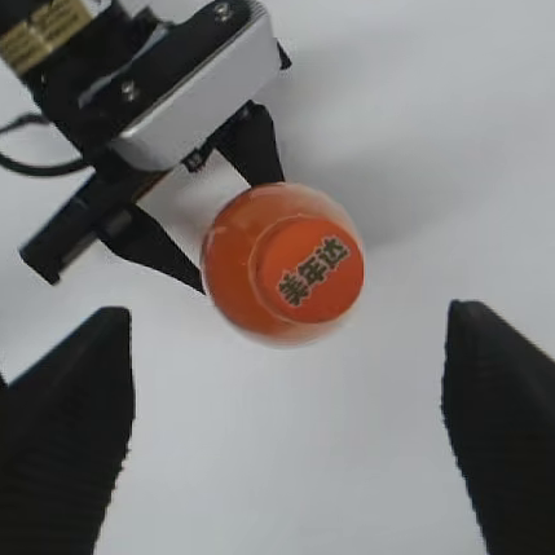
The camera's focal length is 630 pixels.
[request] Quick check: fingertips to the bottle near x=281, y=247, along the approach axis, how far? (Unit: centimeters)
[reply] Roughly 5.5 centimeters.
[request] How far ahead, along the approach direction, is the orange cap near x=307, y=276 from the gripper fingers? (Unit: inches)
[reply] The orange cap near x=307, y=276 is 2.0 inches ahead.
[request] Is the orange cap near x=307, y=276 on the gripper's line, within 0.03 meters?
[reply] yes
